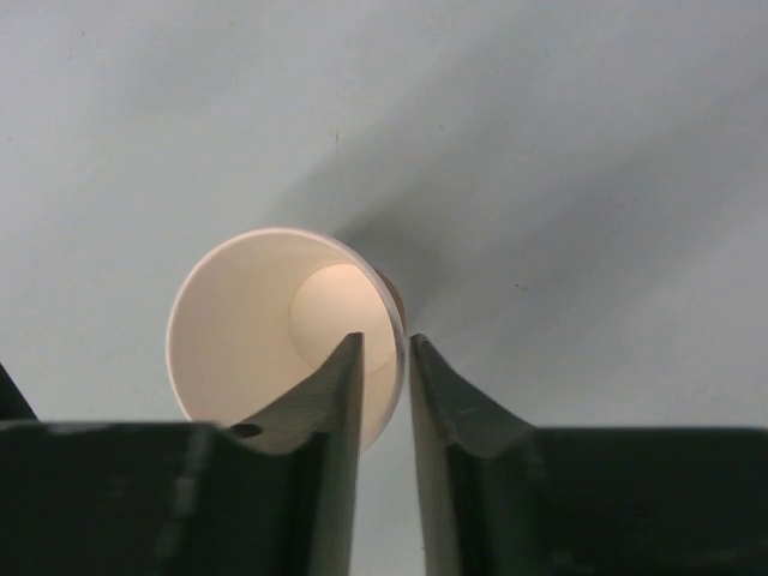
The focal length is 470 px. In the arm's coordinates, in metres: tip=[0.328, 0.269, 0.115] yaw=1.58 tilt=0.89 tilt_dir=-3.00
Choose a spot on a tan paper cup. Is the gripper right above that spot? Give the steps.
Tan paper cup: pixel (273, 299)
Where the gripper would land: (419, 322)
Gap right in the image: about -0.067 m
Gap up in the image: about 0.013 m
Image right, in the arm's axes = (cos(yaw), sin(yaw)) = (cos(1.58), sin(1.58)) = (-0.009, 1.000)
Image up, in the arm's axes = (-sin(yaw), cos(yaw)) = (-1.000, -0.009)
Move = gap right * image right + gap up * image up = -0.067 * (-0.009, 1.000) + 0.013 * (-1.000, -0.009) = (-0.012, -0.067) m
Target = tip + move = (0.328, 0.269) + (-0.012, -0.067) = (0.316, 0.202) m
Distance to move = sqrt((-0.012)^2 + (-0.067)^2) = 0.068 m
Lined up (within 0.02 m)? 0.068 >= 0.02, so no
